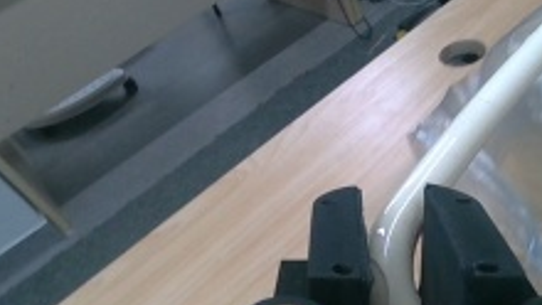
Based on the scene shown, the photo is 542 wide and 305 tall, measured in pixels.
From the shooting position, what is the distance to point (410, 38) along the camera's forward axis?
61.6cm

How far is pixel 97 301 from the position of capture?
1.584 feet

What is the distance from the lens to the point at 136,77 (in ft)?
7.084

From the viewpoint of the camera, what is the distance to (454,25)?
1.976 feet

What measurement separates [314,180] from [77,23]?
1.137m

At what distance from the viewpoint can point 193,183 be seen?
155.1 centimetres

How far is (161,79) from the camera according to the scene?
207.8 cm

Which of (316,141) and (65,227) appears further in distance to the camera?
(65,227)

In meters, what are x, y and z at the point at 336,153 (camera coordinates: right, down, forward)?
(0.064, 0.002, 0.512)

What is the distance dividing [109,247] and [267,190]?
1.086 meters

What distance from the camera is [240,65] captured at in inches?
76.76

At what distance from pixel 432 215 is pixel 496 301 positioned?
0.076 ft

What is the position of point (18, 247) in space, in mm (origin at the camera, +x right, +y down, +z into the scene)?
(-687, 265, 1542)

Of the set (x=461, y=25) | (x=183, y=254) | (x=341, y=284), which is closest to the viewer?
(x=341, y=284)

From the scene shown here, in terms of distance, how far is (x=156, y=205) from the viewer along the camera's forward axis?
5.067 ft

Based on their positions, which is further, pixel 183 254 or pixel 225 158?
pixel 225 158

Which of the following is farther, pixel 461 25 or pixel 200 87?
pixel 200 87

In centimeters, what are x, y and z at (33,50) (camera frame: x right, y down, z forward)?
(-57.5, -24.6, 141.6)

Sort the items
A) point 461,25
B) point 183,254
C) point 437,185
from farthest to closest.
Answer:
point 461,25
point 183,254
point 437,185

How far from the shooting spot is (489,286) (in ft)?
0.230

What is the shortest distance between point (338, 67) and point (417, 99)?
121.2 cm

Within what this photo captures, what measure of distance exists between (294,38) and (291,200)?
60.73 inches

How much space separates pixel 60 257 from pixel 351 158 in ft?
4.108
